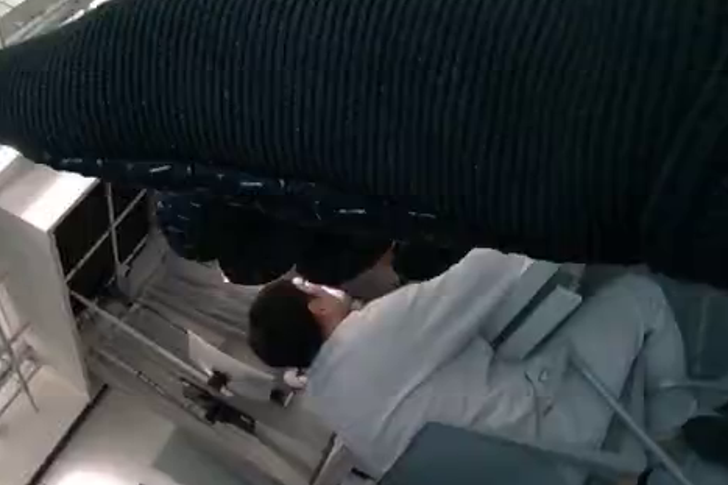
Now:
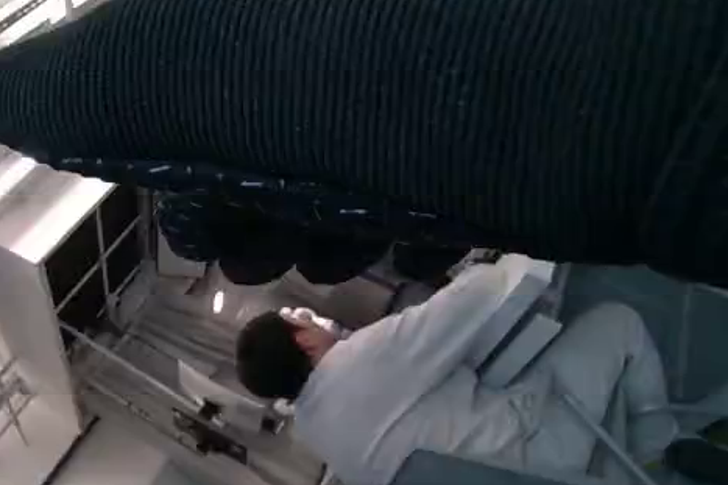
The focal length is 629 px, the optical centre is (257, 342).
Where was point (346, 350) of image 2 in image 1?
[360, 320]
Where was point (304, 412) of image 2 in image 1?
[316, 382]
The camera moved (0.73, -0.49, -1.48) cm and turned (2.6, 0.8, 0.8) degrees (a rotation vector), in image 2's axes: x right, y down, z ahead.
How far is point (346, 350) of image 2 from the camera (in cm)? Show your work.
Same point in image 1: (360, 320)
Lens distortion: small
Without the rotation = (360, 320) rotated by (-2.6, -0.8, -0.8) degrees = (351, 347)
Disparity in x = 351 - 346 = 5 px, too small to triangulate
Estimated depth ≈ 119.9 cm
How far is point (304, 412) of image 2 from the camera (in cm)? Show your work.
Same point in image 1: (316, 382)
Lens distortion: small
Without the rotation = (316, 382) rotated by (-2.6, -0.8, -0.8) degrees = (308, 410)
Disparity in x = 308 - 304 = 4 px, too small to triangulate
Estimated depth ≈ 124.7 cm
